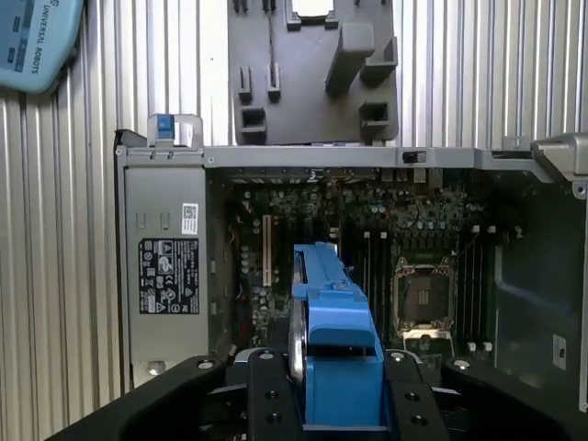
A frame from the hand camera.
Of the spot at pixel (x=332, y=141) and the spot at pixel (x=175, y=307), the camera is closer to the spot at pixel (x=175, y=307).
Measured from the camera, the spot at pixel (x=401, y=60) is 46 centimeters away.
From the viewpoint of this photo, the spot at pixel (x=414, y=413) is 9 centimeters away.
The spot at pixel (x=434, y=312) has a depth from the camera of 45 centimeters.
Of the spot at pixel (x=353, y=292) and the spot at pixel (x=437, y=394), the one nearer the lens is the spot at pixel (x=437, y=394).
